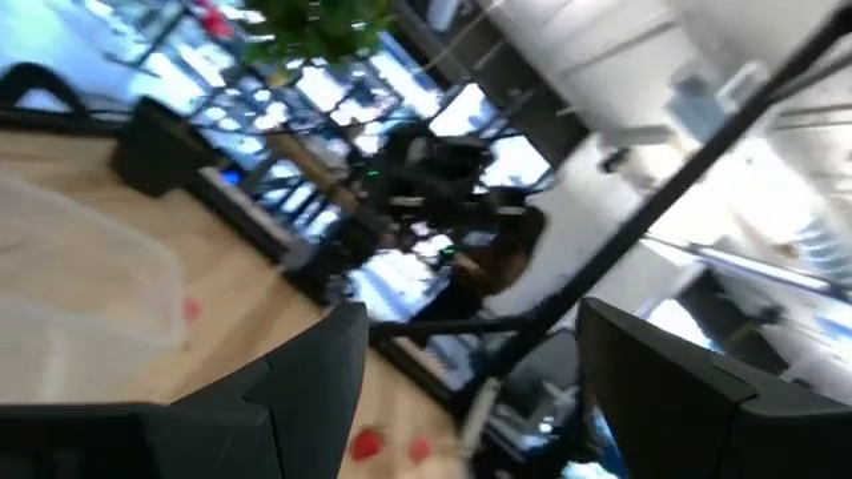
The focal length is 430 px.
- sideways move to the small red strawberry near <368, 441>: Left 3.2 inches
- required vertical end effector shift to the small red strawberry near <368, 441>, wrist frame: Down 12.8 inches
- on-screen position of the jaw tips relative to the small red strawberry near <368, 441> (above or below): Above
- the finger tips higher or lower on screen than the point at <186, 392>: Higher
